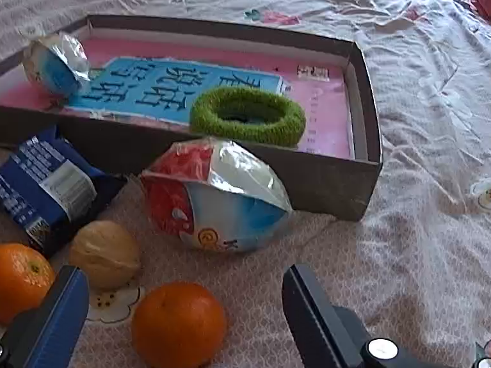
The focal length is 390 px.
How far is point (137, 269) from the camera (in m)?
0.178
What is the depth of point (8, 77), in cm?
32.4
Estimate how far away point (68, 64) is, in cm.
28.3
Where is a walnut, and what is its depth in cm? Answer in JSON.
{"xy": [106, 253], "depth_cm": 17.1}
